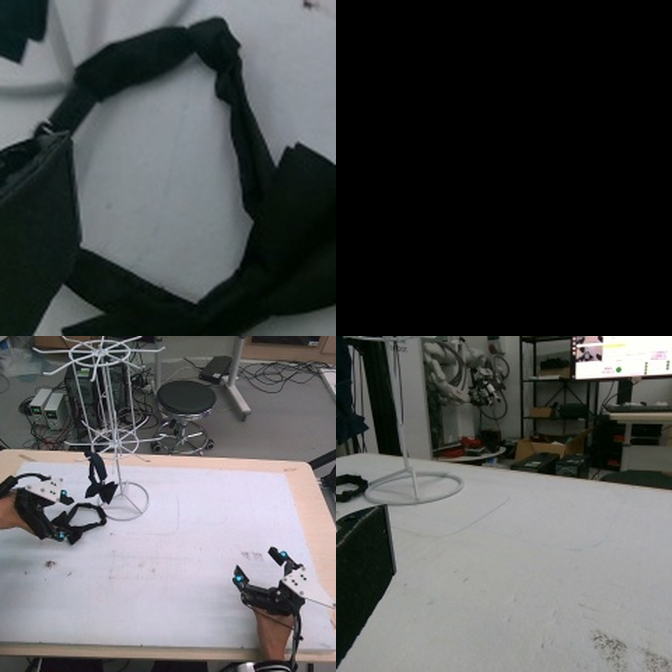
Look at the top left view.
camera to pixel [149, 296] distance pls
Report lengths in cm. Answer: 15.4 cm.
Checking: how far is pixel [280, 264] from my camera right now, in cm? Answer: 14.0 cm.
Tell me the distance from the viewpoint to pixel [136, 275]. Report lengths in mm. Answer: 163 mm.
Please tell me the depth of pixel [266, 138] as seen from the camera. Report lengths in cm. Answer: 16.8 cm.
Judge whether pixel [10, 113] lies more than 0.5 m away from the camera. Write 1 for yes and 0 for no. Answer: 0
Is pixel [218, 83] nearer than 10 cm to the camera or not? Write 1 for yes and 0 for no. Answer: 0
